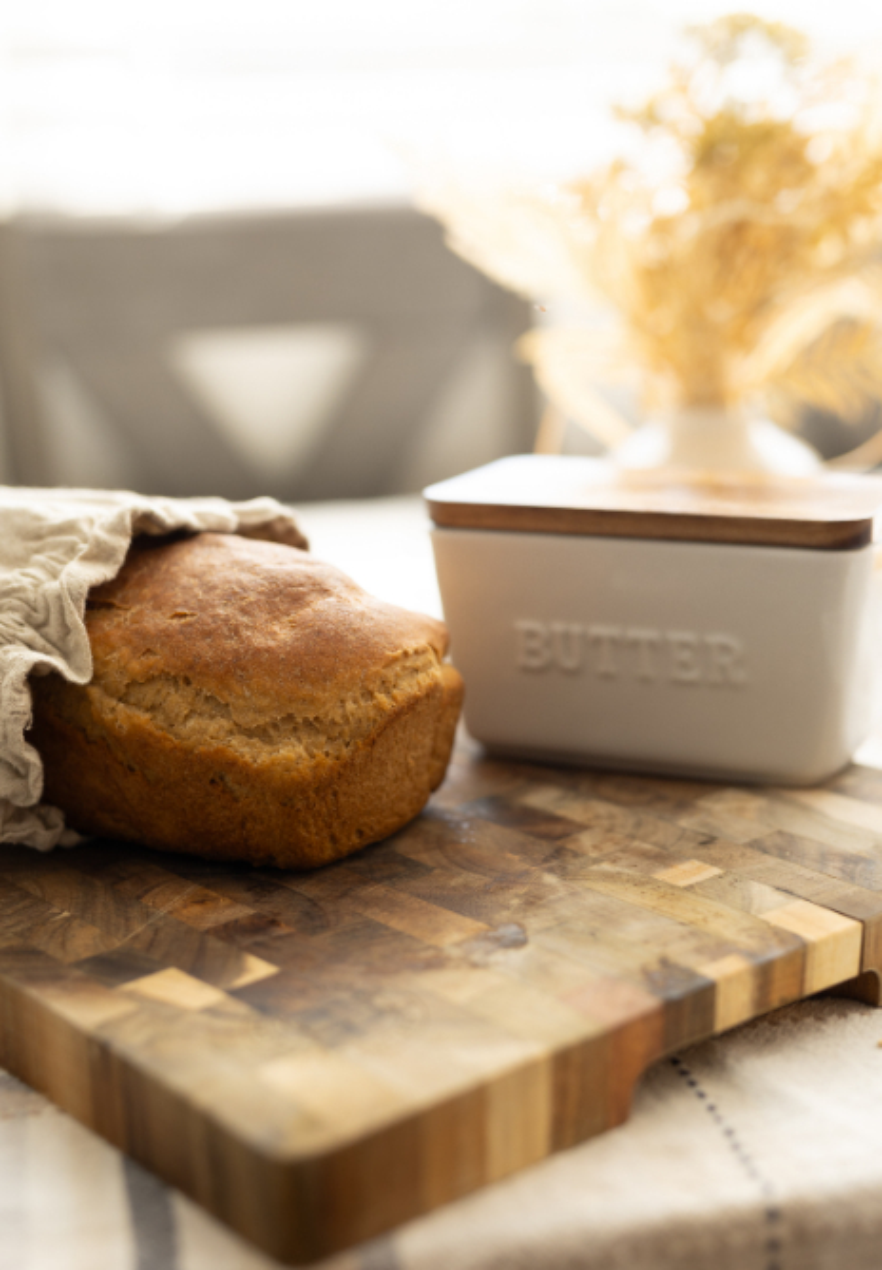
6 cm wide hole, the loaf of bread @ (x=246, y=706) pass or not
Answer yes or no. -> No
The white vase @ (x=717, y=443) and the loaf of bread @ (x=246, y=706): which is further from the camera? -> The white vase is farther.
